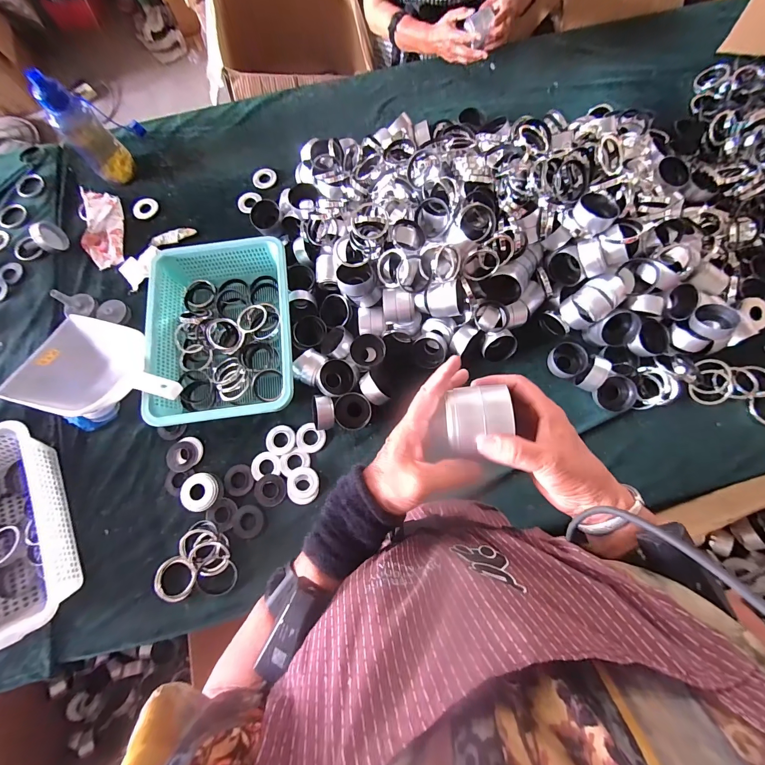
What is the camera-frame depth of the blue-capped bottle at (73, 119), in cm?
77.4
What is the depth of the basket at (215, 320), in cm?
71.9
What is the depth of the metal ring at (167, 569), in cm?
63.0
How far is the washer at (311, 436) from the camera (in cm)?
70.9
